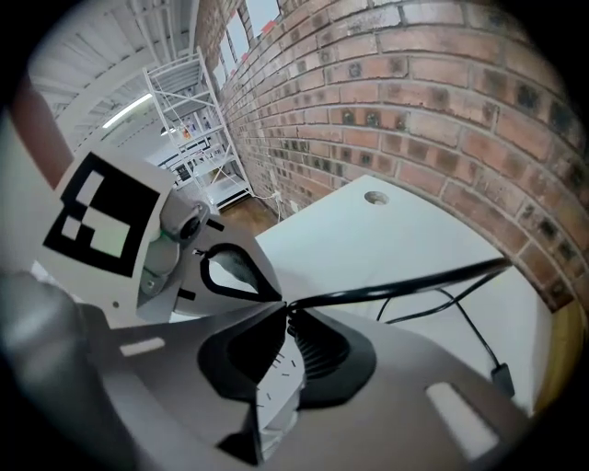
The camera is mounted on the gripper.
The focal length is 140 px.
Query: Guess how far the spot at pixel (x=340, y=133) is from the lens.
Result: approximately 14.4 in
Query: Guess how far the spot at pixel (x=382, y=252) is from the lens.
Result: approximately 7.9 in
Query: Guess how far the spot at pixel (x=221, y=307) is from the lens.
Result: approximately 4.0 in
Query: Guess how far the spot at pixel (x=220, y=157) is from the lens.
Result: approximately 62.0 in
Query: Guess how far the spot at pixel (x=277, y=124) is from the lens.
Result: approximately 23.2 in
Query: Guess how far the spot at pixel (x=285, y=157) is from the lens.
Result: approximately 27.9 in
